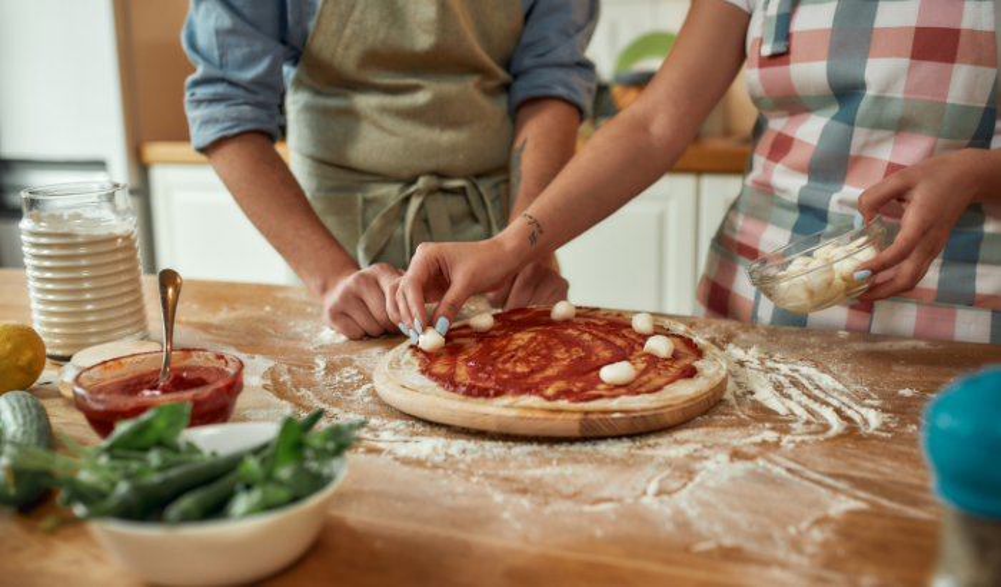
depth of the bowl of tomato sauce at (145,391)
(in inches)
~28.4 inches

Checking: how far is the metal spoon at (168,315) from my camera right now? (in inches)
~32.3 inches

How far is the round pizza dough at (665,397) located from the metal spoon at (168,315)? (in inches)
~16.4 inches

Which is further into the scene, the glass jar with lid at (82,265) or the point at (588,428)?
The glass jar with lid at (82,265)

